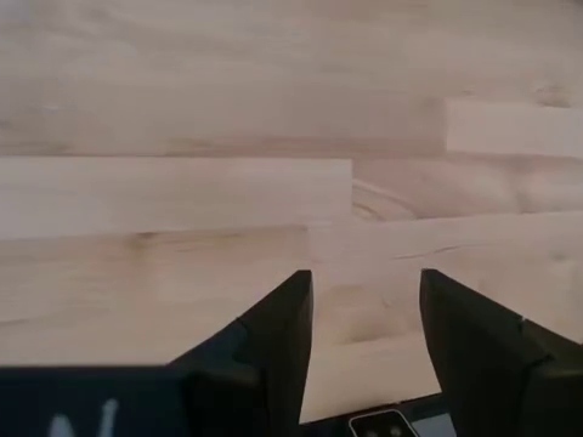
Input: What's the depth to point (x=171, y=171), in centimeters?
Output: 25.4 centimeters or so.
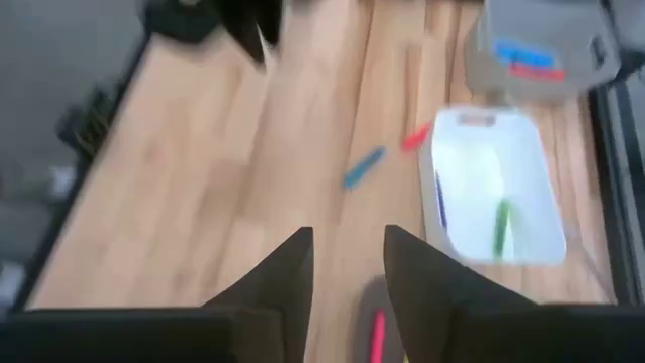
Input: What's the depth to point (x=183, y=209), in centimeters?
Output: 42.6 centimeters or so.
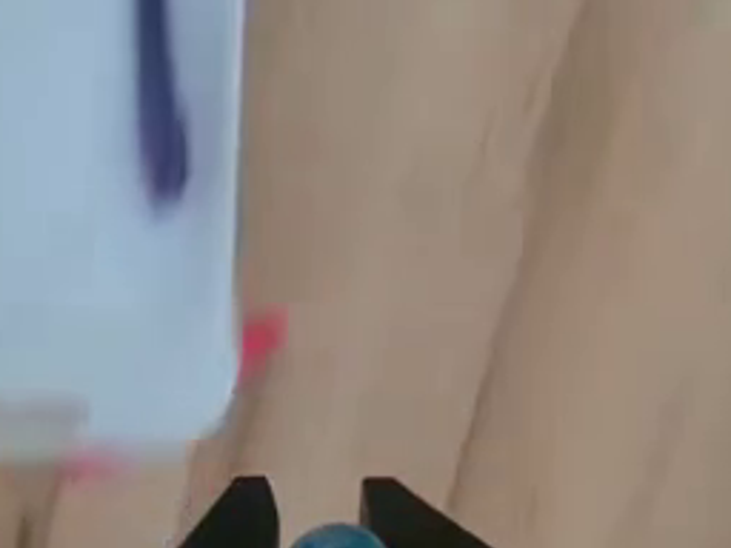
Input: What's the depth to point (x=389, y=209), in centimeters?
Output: 31.6 centimeters or so.
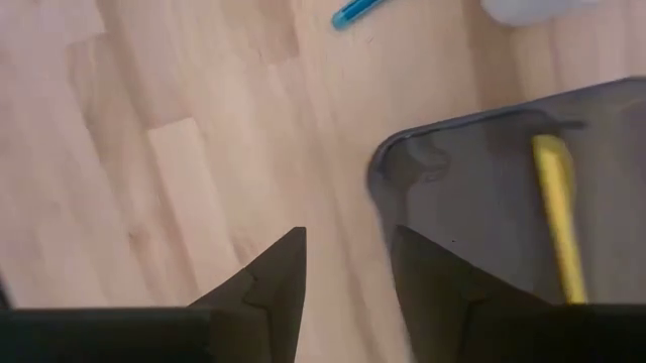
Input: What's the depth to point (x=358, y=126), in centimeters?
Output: 23.6 centimeters or so.
